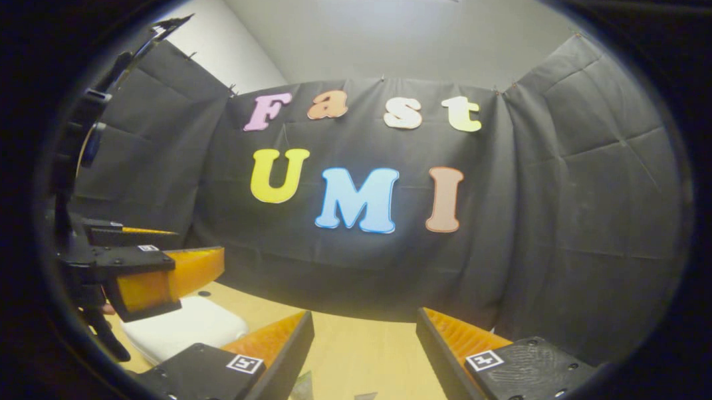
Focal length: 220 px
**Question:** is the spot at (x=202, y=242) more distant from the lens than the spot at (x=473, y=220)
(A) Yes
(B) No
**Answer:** A

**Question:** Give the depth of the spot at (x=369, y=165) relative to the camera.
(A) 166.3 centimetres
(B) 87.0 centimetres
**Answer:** B

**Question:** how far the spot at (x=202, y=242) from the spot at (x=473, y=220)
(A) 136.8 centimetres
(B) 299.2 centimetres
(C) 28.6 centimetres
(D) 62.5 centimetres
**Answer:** A

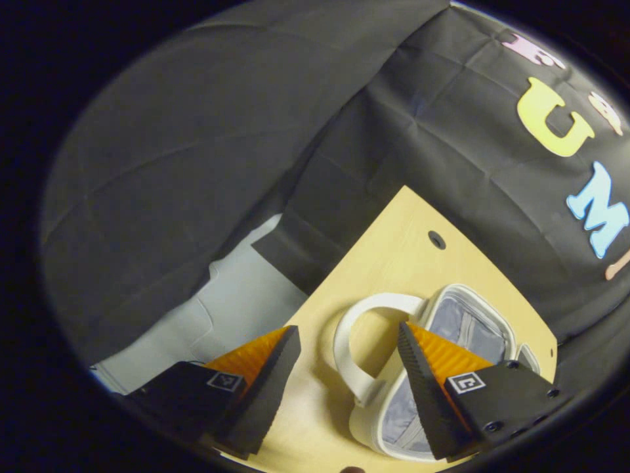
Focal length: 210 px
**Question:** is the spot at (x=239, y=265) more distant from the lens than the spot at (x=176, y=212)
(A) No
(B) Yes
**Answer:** B

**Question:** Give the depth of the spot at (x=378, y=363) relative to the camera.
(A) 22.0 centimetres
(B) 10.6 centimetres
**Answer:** A

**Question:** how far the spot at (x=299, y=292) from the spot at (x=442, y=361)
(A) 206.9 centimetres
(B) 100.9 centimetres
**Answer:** B

